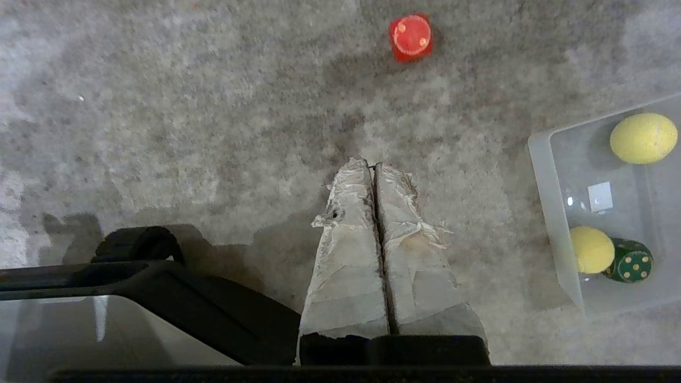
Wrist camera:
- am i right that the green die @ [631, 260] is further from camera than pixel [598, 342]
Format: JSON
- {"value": false}
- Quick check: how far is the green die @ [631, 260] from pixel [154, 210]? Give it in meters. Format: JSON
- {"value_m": 0.706}
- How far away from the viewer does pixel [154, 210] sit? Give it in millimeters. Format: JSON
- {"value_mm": 548}
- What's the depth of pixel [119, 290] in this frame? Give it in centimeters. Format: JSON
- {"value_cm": 29.6}
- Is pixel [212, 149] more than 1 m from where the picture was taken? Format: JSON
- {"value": false}
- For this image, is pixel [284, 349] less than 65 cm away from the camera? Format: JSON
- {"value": true}
